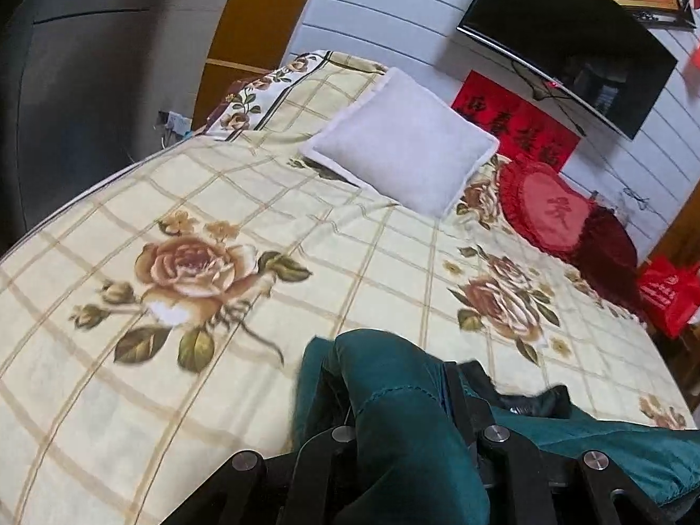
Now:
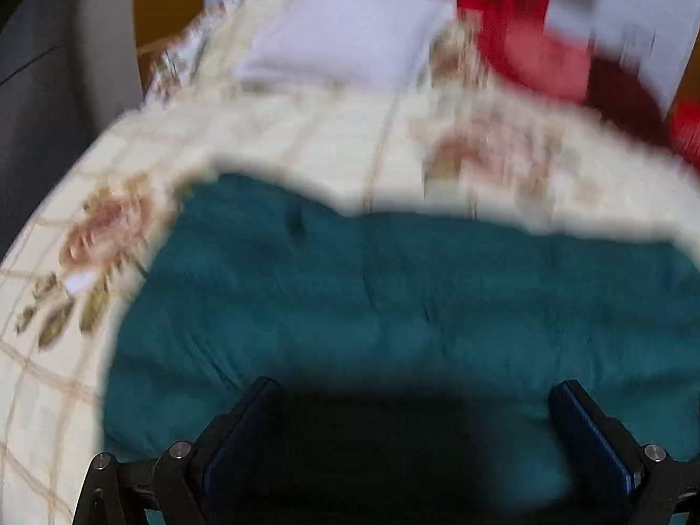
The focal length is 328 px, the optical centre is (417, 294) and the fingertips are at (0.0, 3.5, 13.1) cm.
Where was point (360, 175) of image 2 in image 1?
[415, 305]
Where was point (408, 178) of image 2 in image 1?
[448, 314]
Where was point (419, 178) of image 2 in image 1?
[455, 316]
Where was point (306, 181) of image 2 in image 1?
[374, 298]
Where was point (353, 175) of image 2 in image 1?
[411, 303]
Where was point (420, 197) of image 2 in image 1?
[456, 333]
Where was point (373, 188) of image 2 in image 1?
[426, 320]
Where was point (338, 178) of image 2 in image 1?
[399, 303]
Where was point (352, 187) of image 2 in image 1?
[411, 313]
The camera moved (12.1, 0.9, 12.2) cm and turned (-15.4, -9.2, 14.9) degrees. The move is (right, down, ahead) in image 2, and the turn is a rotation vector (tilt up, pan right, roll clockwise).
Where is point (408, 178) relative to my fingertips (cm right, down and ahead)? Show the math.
Match in image 1: (448, 314)
Lens distortion: small
Without the rotation = (448, 314) rotated by (15.4, 9.2, -14.9) degrees = (496, 209)
Parallax in x = 496 − 408 = 88 px
Pixels from centre = 496 − 417 = 79 px
Depth = (focal length × move right − pixels from centre × move ahead) / parallax = (328 × 12.1 − 79 × 12.2) / 88 = (3968.8 − 963.8) / 88 = 3005 / 88 = 34.1 cm
Right of the camera ≈ -0.9 cm
Down from the camera ≈ -12.7 cm
From the fingertips = (right, down, depth) − fingertips = (-0.9, -12.7, 34.1) − (0.0, 3.5, 13.1) = (-0.9, -16.2, 21.0) cm
Would closing now pinch that exact spot? no
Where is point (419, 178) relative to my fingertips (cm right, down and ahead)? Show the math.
Match in image 1: (455, 316)
Lens distortion: small
Without the rotation = (455, 316) rotated by (15.4, 9.2, -14.9) degrees = (504, 209)
Parallax in x = 504 − 419 = 85 px
Pixels from centre = 504 − 417 = 87 px
Depth = (focal length × move right − pixels from centre × move ahead) / parallax = (328 × 12.1 − 87 × 12.2) / 85 = (3968.8 − 1061.4) / 85 = 2907.4 / 85 = 34.2 cm
Right of the camera ≈ 0.3 cm
Down from the camera ≈ -12.7 cm
From the fingertips = (right, down, depth) − fingertips = (0.3, -12.7, 34.2) − (0.0, 3.5, 13.1) = (0.3, -16.2, 21.1) cm
Would closing now pinch that exact spot? no
